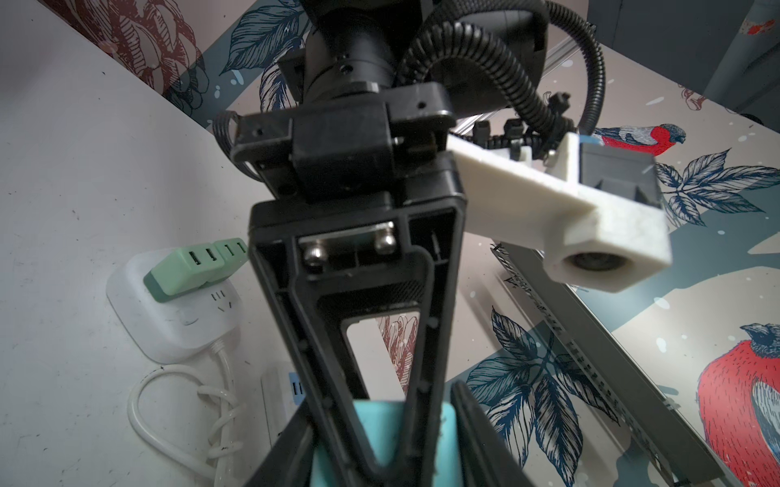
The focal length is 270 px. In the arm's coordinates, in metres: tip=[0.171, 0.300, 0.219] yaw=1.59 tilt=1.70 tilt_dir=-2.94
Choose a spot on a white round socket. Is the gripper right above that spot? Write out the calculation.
White round socket: at (169, 324)
Going straight down, the gripper lands: below the image
Offset right in the image ≈ -0.065 m
Offset up in the image ≈ 0.132 m
Image right, in the arm's axes = (cos(yaw), sin(yaw)) = (cos(1.59), sin(1.59)) = (-0.019, 1.000)
Image up, in the arm's axes = (-sin(yaw), cos(yaw)) = (-1.000, -0.019)
Move = offset right × image right + offset up × image up = -0.065 × (-0.019, 1.000) + 0.132 × (-1.000, -0.019) = (-0.131, -0.068) m
Target = tip + move = (0.171, 0.300) + (-0.131, -0.068) = (0.040, 0.232) m
Length of the move = √((-0.131)² + (-0.068)²) = 0.148 m
Lined up (within 0.02 m)? 0.148 ≥ 0.02, so no
